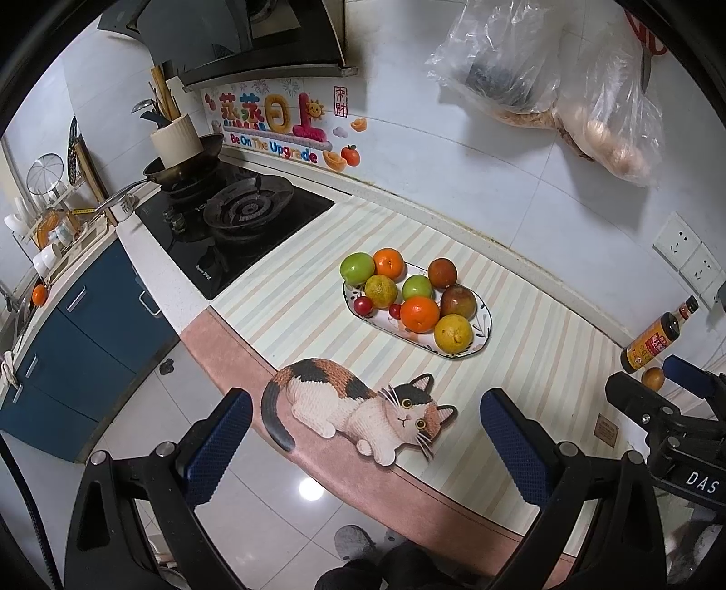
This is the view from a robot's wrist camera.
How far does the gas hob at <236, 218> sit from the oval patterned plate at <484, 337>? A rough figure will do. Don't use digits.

Sixty-two centimetres.

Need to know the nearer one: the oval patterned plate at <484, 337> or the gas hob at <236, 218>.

The oval patterned plate.

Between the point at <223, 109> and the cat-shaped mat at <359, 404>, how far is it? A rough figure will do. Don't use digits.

One hundred ten centimetres.

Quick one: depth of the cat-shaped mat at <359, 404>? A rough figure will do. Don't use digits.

Forty-one centimetres.

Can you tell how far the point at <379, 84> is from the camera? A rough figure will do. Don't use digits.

Forty-four centimetres.

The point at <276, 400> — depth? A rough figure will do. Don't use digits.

Forty-one centimetres.

